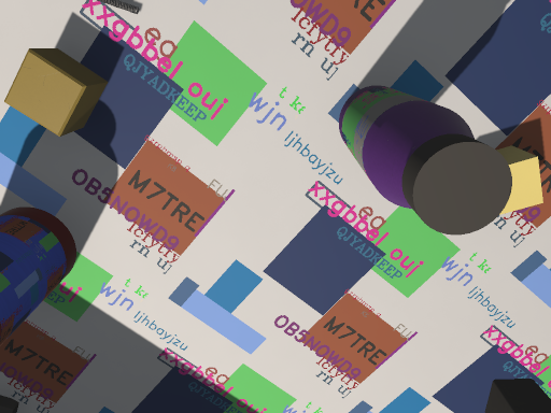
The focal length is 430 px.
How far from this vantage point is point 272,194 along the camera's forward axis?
274mm

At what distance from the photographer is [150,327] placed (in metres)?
0.31

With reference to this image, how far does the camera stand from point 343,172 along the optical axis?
0.27m

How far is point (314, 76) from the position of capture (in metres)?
0.25

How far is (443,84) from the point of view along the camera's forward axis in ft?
0.82

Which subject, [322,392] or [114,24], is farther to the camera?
[322,392]

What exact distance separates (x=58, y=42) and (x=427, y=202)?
22.2cm

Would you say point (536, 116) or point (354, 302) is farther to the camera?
point (354, 302)

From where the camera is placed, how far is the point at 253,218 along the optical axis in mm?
280

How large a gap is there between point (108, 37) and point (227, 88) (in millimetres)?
72

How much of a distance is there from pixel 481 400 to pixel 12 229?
344 mm

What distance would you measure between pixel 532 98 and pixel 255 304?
215mm

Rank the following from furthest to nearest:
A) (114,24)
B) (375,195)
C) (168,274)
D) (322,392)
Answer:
1. (322,392)
2. (168,274)
3. (375,195)
4. (114,24)

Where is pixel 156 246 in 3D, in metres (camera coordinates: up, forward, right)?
(-0.027, 0.287, -0.079)

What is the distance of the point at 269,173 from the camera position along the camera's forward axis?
269 mm

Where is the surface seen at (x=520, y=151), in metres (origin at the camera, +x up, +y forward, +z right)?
(0.032, 0.250, 0.141)

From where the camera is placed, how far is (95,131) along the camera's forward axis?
10.30 inches
